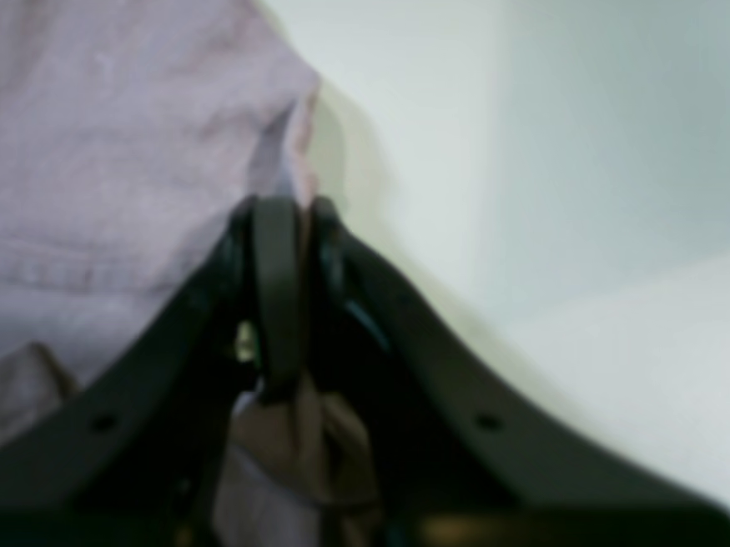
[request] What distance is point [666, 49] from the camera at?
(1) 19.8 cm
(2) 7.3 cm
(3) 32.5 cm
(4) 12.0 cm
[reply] 4
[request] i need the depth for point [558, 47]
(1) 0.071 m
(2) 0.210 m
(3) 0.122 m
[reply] 3
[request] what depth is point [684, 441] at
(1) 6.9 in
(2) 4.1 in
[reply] 2
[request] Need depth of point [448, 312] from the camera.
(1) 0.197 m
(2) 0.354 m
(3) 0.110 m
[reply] 3
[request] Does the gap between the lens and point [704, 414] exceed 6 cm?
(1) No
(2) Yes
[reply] 2
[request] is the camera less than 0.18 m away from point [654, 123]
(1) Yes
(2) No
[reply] 1
